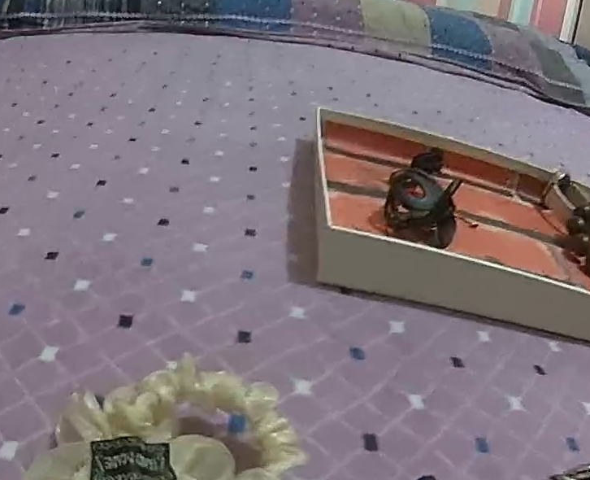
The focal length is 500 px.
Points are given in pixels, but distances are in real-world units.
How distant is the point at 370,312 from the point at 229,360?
0.087 m

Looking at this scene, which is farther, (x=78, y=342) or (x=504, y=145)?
(x=504, y=145)

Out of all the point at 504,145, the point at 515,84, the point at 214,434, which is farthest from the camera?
the point at 515,84

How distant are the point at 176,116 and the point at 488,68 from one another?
930mm

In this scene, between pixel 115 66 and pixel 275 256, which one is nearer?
pixel 275 256

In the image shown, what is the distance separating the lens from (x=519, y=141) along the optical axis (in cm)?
68.0

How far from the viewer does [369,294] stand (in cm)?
27.6

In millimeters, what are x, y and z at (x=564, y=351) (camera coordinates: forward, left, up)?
(266, -165, -57)

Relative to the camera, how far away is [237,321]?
0.768 feet

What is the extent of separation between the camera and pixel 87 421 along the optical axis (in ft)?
0.467

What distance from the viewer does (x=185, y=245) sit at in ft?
0.937

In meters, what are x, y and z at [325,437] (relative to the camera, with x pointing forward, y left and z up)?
(0.184, -0.013, -0.075)

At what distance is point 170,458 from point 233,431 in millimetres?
35

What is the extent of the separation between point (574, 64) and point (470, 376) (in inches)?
57.40

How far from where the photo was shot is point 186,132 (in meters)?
0.458

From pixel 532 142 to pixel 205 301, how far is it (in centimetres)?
64.3

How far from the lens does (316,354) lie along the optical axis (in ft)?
0.737

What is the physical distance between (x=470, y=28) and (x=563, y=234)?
91.3cm

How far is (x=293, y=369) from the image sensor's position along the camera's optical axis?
213 mm

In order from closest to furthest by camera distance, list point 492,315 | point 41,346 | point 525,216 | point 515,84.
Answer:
point 41,346 → point 492,315 → point 525,216 → point 515,84

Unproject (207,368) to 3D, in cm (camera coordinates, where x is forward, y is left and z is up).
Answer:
(20.2, 3.6, -5.4)

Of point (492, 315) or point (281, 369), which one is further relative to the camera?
point (492, 315)

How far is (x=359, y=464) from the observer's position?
17.5cm
